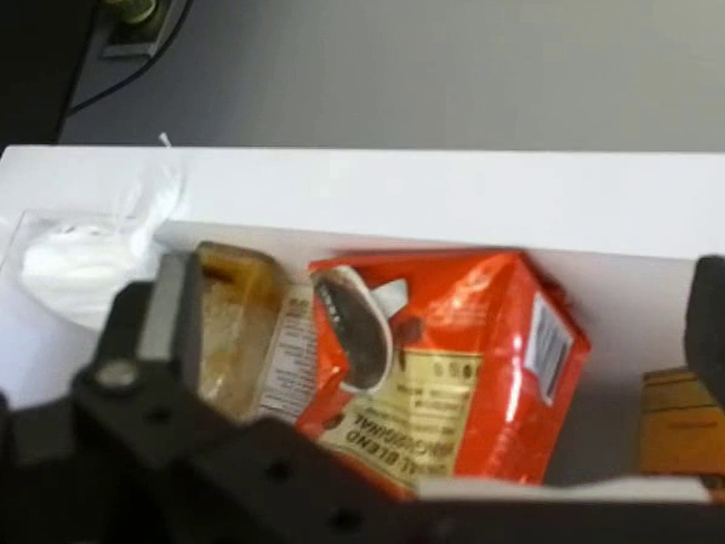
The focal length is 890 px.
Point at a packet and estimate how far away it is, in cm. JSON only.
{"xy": [451, 347], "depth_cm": 33.5}
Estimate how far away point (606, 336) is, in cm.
38.2
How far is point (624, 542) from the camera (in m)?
0.091
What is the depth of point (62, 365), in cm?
49.9
